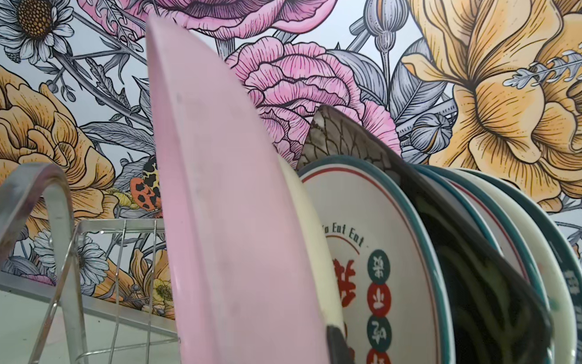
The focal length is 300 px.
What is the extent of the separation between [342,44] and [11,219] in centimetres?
31.9

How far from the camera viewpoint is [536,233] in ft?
0.579

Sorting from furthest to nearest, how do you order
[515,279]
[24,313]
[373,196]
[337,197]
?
[24,313] → [337,197] → [373,196] → [515,279]

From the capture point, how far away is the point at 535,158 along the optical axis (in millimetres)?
368

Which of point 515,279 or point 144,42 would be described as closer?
point 515,279

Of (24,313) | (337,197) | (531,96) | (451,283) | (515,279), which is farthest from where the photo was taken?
(24,313)

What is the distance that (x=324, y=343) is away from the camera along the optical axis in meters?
0.069

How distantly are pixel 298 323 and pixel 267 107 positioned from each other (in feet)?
1.115

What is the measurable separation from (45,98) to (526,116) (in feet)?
2.032

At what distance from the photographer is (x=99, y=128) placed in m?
0.421

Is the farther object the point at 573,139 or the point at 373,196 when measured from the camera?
the point at 573,139

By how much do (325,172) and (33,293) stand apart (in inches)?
23.81

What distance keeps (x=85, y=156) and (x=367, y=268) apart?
440 millimetres

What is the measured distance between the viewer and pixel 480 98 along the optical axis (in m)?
0.346

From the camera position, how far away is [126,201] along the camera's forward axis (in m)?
0.472

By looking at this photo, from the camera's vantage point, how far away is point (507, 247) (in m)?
0.167

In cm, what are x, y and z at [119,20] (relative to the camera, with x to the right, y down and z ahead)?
(-20.2, -18.0, 35.7)

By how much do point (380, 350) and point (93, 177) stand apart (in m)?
0.462

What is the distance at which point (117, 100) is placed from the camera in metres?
0.401

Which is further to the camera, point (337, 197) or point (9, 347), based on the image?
point (9, 347)

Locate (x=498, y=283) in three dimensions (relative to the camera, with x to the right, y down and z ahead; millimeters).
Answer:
(77, 35, 108)

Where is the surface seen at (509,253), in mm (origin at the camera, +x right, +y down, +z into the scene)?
(126, 38, 166)

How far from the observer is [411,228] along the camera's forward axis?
0.142m
